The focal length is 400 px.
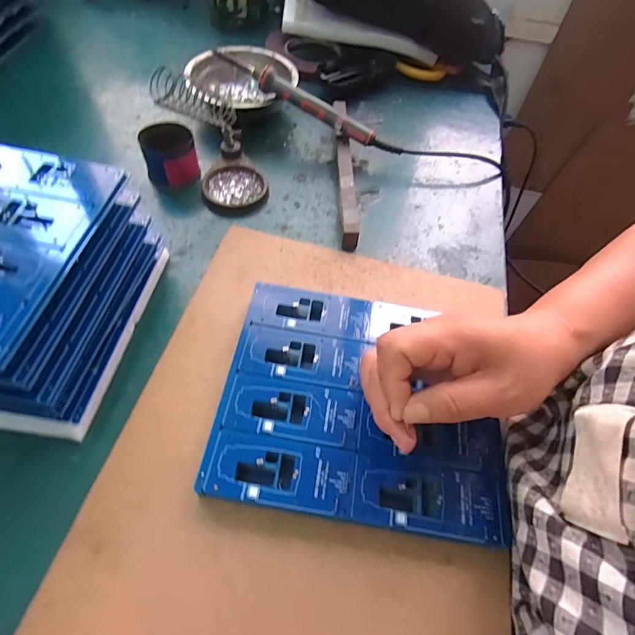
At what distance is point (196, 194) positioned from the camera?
0.41m

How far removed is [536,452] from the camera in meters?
0.25

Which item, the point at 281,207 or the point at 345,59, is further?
the point at 345,59

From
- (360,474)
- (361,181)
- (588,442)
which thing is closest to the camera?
(588,442)

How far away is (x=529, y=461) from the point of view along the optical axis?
243 millimetres

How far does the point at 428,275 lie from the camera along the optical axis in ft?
1.22

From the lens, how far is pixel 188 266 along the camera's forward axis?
1.173 ft

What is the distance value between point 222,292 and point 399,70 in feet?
1.39

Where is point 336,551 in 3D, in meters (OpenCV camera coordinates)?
(0.011, 0.143, 0.246)

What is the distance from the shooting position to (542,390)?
217mm

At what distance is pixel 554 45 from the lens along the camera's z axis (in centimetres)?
62.3

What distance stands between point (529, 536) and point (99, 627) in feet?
0.76

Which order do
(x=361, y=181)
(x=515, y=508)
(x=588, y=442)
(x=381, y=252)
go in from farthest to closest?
(x=361, y=181)
(x=381, y=252)
(x=515, y=508)
(x=588, y=442)

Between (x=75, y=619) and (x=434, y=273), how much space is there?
35.2 centimetres

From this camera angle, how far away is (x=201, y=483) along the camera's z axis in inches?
9.56

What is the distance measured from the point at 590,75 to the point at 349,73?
1.327 feet

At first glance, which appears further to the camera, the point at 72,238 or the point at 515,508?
the point at 72,238

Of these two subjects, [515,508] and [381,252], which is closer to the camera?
[515,508]

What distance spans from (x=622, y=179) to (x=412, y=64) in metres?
0.51

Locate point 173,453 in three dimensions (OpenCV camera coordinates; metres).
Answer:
(-0.096, 0.091, 0.268)

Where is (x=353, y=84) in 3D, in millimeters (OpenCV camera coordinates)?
(46, -295, 506)

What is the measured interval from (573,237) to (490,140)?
0.51 m

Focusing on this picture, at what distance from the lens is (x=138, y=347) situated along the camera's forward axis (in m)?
0.32
